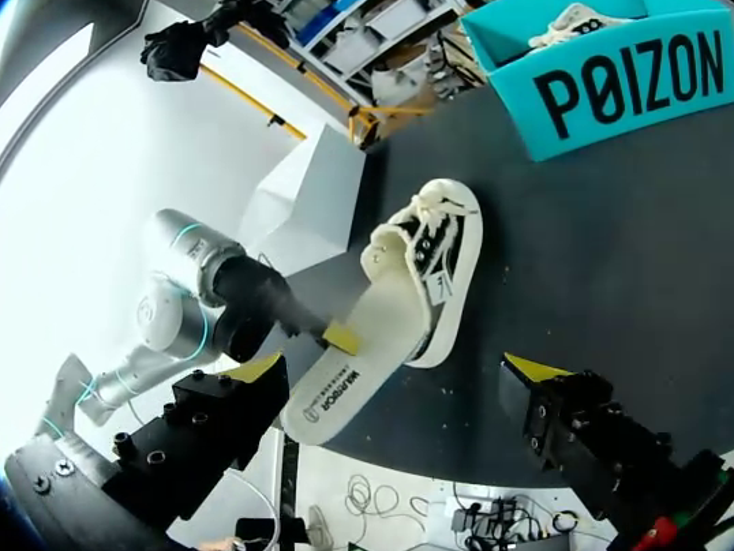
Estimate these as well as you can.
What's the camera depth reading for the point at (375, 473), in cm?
114.1 centimeters

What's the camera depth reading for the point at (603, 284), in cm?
21.9 centimeters

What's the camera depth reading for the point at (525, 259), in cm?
29.9 centimeters

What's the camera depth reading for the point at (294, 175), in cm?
77.0 centimeters

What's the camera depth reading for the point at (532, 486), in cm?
19.2 centimeters

